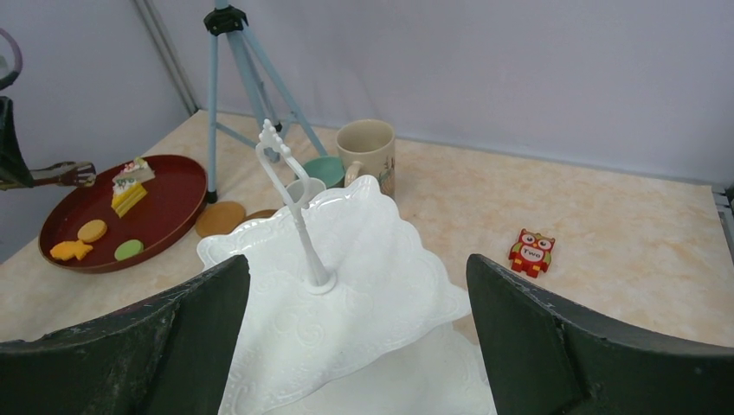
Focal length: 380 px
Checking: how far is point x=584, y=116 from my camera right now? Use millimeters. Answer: 647 millimeters.
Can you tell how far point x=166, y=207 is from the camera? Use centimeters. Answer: 71.4 centimeters.
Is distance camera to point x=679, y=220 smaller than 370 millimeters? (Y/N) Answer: N.
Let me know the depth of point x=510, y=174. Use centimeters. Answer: 68.3 centimeters.
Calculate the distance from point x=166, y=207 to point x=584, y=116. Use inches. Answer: 30.8 inches.
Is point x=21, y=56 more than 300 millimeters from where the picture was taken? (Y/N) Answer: Y.
